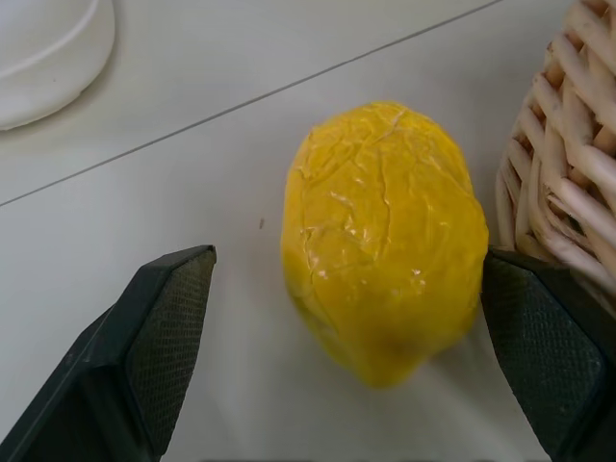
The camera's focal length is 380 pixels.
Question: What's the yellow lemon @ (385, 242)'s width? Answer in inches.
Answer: 1.8 inches.

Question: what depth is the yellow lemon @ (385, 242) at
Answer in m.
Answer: 0.075 metres.

